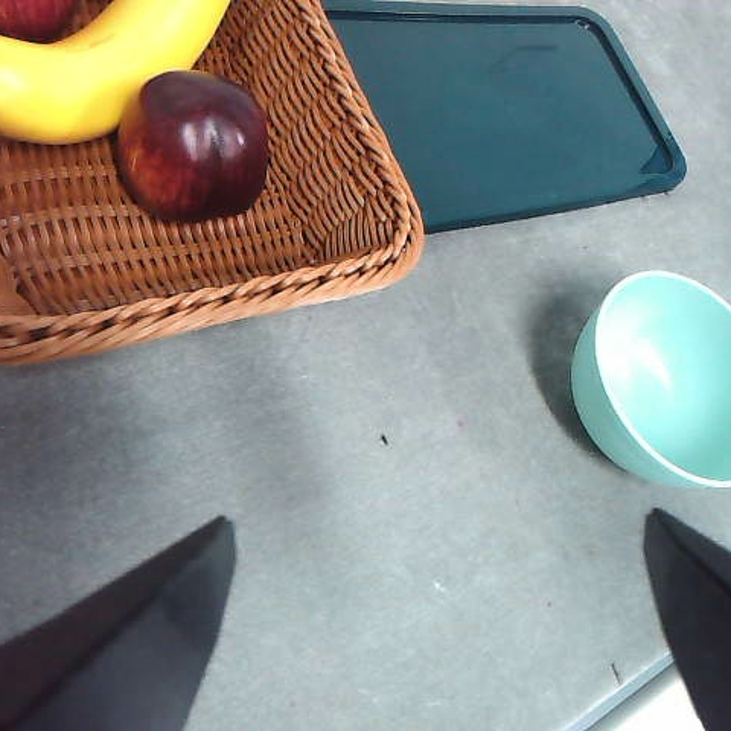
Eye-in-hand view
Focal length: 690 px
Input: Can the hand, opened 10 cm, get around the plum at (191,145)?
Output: Yes
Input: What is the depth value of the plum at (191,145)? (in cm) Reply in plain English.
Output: The distance from the camera to the plum at (191,145) is 27.6 cm.
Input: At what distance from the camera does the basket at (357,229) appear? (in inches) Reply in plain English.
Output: From where the picture was taken, the basket at (357,229) is about 12.8 in away.
